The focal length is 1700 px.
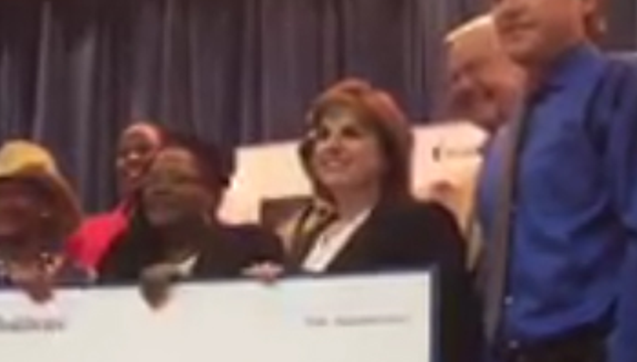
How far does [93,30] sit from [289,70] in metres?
0.51

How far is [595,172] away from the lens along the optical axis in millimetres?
1631

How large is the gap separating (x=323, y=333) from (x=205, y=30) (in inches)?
51.9

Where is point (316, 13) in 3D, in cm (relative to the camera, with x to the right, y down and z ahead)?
(0, -30, 302)

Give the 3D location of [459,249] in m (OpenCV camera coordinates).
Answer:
(0.14, 0.07, 1.72)

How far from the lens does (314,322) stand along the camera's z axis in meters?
1.60

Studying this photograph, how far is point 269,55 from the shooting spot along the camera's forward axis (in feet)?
9.67

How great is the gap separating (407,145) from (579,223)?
244mm

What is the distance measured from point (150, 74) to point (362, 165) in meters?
0.94

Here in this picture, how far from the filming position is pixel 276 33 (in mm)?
2988

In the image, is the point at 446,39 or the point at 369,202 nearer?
the point at 369,202

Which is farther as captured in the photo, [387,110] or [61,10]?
[61,10]

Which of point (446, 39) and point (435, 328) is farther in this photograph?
point (446, 39)

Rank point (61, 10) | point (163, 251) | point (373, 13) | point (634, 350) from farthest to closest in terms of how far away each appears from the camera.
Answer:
point (373, 13) → point (61, 10) → point (163, 251) → point (634, 350)

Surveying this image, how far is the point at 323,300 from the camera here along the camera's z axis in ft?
5.26

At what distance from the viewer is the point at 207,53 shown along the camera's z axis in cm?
286

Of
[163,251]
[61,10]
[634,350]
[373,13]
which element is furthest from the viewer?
[373,13]

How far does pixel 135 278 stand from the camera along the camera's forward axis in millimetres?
1718

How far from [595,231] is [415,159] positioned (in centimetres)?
39

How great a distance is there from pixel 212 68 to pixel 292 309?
4.18 ft

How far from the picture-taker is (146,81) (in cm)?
261

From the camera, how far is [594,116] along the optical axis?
5.39 feet

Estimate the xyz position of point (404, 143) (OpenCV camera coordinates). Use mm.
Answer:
(90, -39, 1798)
